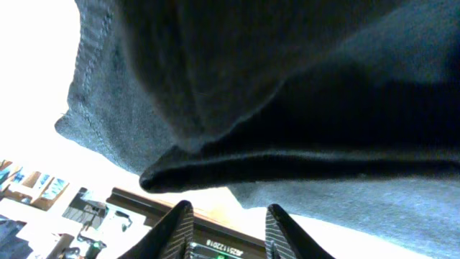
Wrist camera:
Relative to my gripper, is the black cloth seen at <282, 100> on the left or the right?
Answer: right
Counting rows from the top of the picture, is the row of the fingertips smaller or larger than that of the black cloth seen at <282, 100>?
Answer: larger
